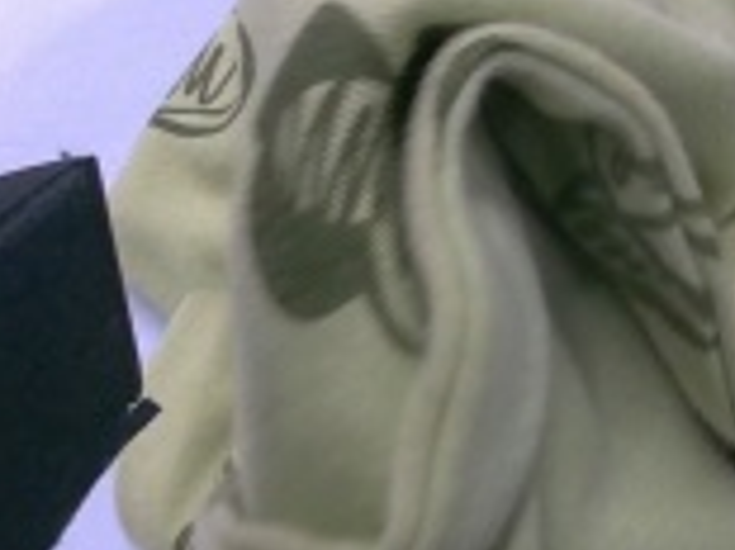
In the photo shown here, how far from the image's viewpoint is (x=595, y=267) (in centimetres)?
11.5

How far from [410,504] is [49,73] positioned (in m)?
0.157

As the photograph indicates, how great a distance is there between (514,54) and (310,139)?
0.018 m

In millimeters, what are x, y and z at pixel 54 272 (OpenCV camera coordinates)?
(-23, 0, 83)

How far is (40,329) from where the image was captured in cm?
8.2

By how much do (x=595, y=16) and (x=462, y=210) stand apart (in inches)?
0.97

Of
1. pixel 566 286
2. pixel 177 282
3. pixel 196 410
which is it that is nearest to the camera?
pixel 566 286

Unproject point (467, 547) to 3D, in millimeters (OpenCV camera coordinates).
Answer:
(8, 22, 84)

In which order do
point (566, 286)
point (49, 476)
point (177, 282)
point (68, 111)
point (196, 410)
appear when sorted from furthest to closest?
1. point (68, 111)
2. point (177, 282)
3. point (196, 410)
4. point (566, 286)
5. point (49, 476)

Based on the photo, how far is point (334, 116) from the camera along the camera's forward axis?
0.084 metres

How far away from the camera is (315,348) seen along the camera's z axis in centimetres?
8.8

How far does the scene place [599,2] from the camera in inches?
3.69

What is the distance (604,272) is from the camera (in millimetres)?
114

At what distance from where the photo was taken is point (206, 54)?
0.195 m

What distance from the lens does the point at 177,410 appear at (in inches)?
6.14

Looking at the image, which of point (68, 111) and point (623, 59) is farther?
point (68, 111)

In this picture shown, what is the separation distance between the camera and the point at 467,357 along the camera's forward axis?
3.25 inches

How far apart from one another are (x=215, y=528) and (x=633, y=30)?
61 millimetres

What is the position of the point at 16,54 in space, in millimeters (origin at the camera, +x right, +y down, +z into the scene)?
(-66, -42, 216)

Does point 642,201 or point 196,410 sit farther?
point 196,410

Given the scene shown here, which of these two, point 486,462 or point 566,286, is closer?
point 486,462

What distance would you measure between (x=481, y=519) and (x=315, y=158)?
0.105ft

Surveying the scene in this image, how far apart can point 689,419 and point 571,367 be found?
18 mm
